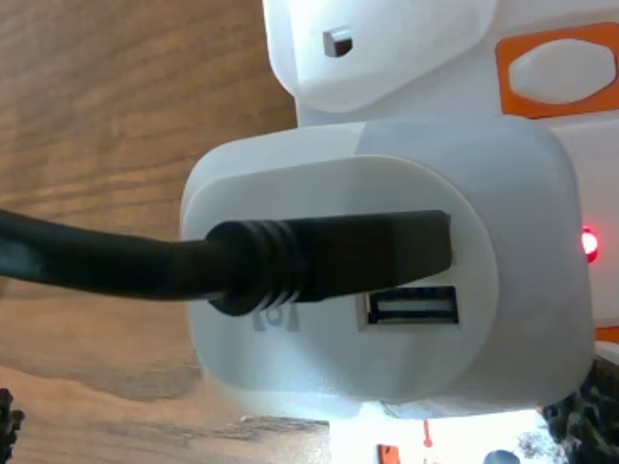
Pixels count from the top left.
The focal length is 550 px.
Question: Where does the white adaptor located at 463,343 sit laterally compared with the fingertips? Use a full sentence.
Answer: With respect to the gripper tips, the lateral displacement of the white adaptor located at 463,343 is 2.8 centimeters right.

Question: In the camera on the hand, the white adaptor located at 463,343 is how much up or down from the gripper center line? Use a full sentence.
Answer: In the end effector frame, the vertical misalignment between the approach axis and the white adaptor located at 463,343 is 2.4 centimeters up.

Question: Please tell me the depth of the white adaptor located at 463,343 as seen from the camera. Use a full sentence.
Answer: Seen from the camera, the white adaptor located at 463,343 lies at a depth of 7.5 centimeters.

